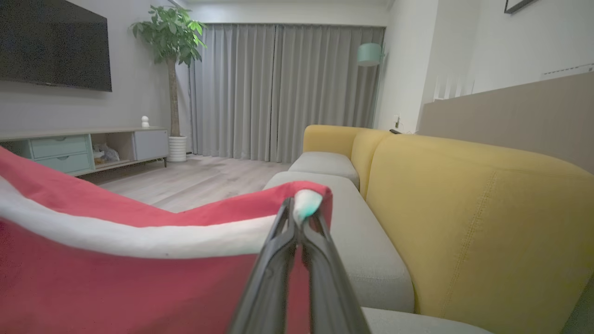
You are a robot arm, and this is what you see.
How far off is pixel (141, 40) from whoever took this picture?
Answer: Approximately 2600 millimeters.
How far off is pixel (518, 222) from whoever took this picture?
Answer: Approximately 429 millimeters.
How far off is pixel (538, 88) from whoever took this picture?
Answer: Approximately 661 millimeters.
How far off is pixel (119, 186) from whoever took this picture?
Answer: Approximately 2061 millimeters.
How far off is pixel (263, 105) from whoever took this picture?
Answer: Approximately 3576 millimeters.
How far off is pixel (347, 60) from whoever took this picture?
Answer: Approximately 3258 millimeters.
